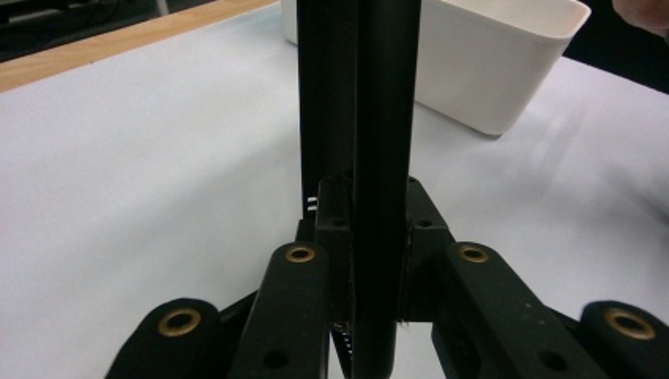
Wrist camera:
range to the white bin @ column 489, row 63 = 26.1 centimeters.
closer: pixel column 144, row 100 or pixel column 519, row 225 = Pixel column 519, row 225.
3D dist the white bin @ column 489, row 63 to pixel column 532, row 225 = 12.4 centimeters.
sensor-to-pixel column 557, row 29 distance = 29.5 centimeters.
measured depth of pixel column 213, row 111 = 29.7 centimeters.
